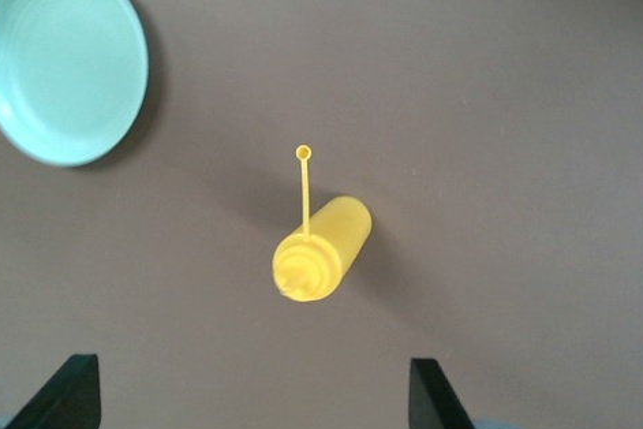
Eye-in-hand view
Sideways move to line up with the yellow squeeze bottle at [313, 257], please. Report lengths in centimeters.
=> right: 2.5 centimeters
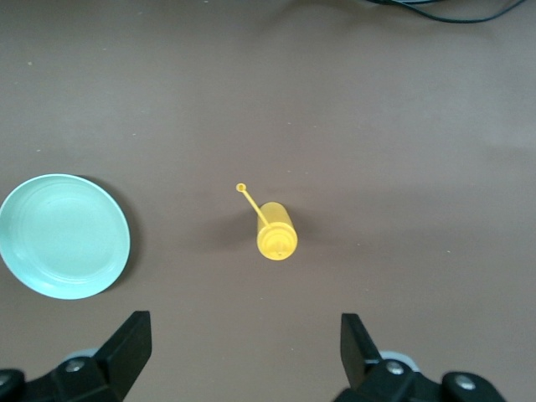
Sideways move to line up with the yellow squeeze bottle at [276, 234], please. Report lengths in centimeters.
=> right: 2.1 centimeters
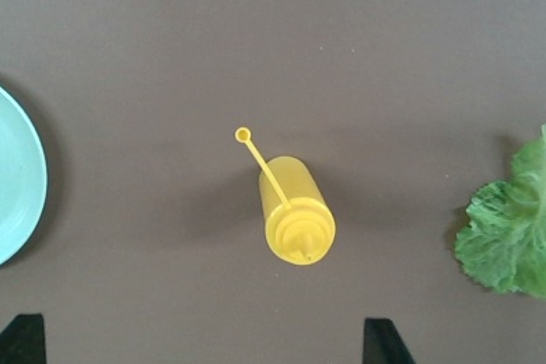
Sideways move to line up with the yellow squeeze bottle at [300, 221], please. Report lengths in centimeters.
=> right: 4.8 centimeters
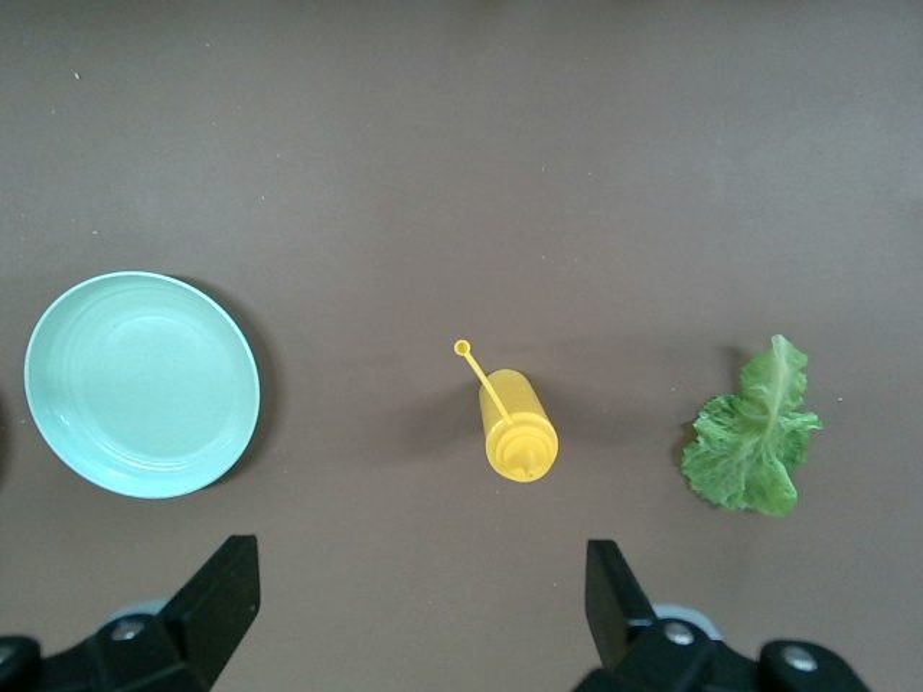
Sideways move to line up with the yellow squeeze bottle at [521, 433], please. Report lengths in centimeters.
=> right: 4.8 centimeters
